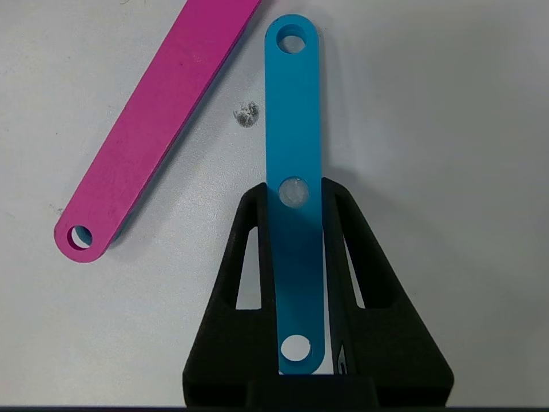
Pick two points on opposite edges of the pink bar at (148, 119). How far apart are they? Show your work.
Real span: about 2.0 cm
Endpoints: (125, 105), (176, 136)
Span in pixels = sqrt((176 - 125)^2 + (136 - 105)^2) = 60 px
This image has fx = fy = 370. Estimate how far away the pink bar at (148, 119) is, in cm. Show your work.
Depth = focal length * real span / span in pixels = 370 * 2.0 / 60 = 12.3 cm
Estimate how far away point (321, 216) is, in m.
0.127
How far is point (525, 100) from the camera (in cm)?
12.8
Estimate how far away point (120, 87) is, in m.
0.136
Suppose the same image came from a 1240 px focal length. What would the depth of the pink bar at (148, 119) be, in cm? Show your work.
Depth = focal length * real span / span in pixels = 1240 * 2.0 / 60 = 41.3 cm
